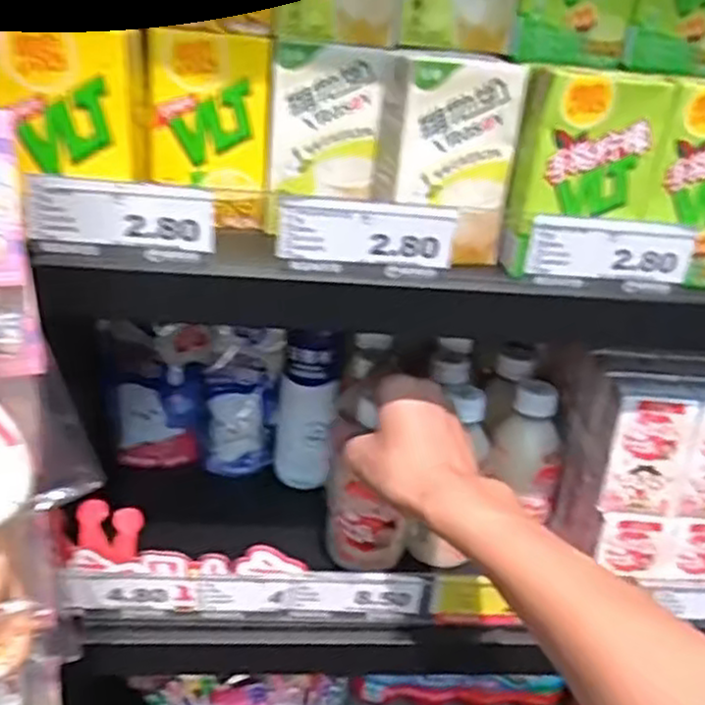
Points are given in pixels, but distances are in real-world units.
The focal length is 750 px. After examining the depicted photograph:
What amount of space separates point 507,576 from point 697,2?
33.1cm

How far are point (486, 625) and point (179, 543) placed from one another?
308 millimetres

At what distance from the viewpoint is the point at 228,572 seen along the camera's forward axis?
0.476 meters

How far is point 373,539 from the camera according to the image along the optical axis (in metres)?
0.532

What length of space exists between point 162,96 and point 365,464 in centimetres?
23.7

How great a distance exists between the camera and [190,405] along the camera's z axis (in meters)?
0.624

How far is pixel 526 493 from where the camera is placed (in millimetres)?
555

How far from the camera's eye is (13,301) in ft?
0.994

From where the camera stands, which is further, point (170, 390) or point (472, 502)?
point (170, 390)

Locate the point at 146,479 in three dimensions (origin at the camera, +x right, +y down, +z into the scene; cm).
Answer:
(-18.7, 11.6, 68.2)

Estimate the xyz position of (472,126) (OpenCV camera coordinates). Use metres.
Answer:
(0.063, -0.119, 0.393)

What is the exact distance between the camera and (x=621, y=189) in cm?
39.3

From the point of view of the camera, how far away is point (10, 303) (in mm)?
302

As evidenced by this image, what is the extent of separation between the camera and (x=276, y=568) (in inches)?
18.78

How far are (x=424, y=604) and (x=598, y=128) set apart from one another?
316 millimetres

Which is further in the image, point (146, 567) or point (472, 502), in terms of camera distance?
point (146, 567)

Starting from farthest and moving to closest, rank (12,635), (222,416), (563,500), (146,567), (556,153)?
1. (222,416)
2. (563,500)
3. (146,567)
4. (556,153)
5. (12,635)

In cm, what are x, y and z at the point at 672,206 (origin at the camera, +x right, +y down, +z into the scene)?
(17.1, -7.8, 40.2)

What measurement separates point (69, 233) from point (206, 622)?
27.0cm

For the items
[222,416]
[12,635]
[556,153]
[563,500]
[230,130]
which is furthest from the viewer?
[222,416]

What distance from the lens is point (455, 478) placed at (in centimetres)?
40.9

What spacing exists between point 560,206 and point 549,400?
0.628 ft

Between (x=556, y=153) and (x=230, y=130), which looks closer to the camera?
(x=556, y=153)
